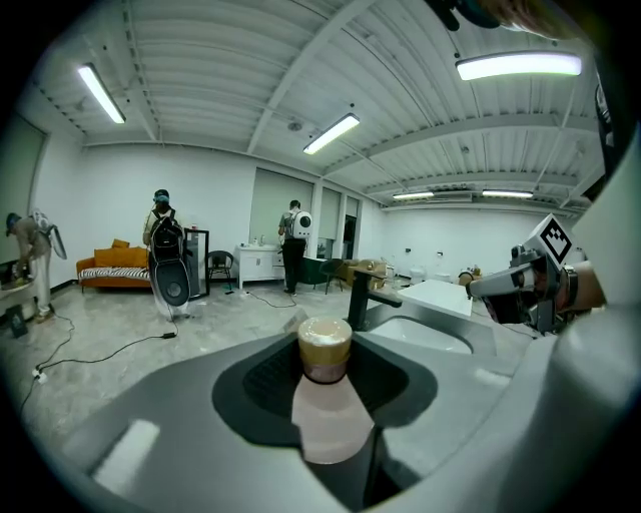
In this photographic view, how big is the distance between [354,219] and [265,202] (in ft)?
9.26

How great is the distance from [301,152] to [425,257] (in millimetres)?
4576

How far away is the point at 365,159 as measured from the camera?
253.5 centimetres

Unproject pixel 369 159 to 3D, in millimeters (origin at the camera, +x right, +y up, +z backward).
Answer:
(870, 1835, -2460)

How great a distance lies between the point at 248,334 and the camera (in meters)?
1.37

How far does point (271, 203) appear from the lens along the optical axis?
127.02 inches

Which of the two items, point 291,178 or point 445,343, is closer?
point 445,343

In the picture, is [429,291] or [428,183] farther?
[428,183]

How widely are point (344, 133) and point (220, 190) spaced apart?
250.3 cm

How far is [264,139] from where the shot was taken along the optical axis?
2311 mm

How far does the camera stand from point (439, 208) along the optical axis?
12.798 ft

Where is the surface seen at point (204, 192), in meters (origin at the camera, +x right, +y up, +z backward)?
(-2.233, 1.243, -2.317)

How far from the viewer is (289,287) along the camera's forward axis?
260.6 centimetres

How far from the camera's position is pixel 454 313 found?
1.00 metres

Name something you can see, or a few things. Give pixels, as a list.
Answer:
- bottle (326, 353)

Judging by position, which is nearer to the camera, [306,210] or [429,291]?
[429,291]

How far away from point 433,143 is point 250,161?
3498 millimetres

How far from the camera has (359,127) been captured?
1.88 meters
